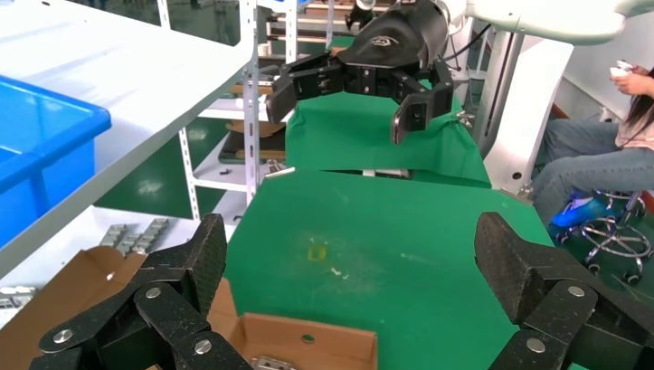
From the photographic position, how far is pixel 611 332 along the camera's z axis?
0.095 meters

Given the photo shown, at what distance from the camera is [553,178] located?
1684mm

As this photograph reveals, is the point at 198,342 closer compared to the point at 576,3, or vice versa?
the point at 198,342

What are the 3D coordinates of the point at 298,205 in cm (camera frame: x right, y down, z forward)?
(-5.8, 4.3, 81.1)

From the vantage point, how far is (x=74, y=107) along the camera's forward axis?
0.341 m

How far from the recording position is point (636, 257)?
1860 mm

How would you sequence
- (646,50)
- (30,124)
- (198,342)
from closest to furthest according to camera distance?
(198,342), (30,124), (646,50)

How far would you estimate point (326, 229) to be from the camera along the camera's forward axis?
0.750 meters

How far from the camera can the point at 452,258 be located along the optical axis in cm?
69.7

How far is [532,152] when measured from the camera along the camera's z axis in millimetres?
1854

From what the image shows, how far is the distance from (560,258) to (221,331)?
45.3cm

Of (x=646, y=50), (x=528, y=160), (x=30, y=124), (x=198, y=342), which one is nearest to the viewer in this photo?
(x=198, y=342)

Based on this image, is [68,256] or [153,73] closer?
[153,73]

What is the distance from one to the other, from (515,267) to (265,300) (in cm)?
51.8

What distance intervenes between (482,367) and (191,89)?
554 millimetres

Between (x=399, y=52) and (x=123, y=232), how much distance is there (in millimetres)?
768

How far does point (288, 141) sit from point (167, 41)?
721 millimetres

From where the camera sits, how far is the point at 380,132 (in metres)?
1.368

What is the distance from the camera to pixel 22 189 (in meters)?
0.270

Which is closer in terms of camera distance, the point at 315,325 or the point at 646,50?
the point at 315,325

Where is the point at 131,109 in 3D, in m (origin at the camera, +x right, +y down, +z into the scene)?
(-0.241, -0.093, 0.483)

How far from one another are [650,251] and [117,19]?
2502 millimetres

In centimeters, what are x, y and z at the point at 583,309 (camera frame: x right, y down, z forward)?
(6.3, 3.0, 9.5)
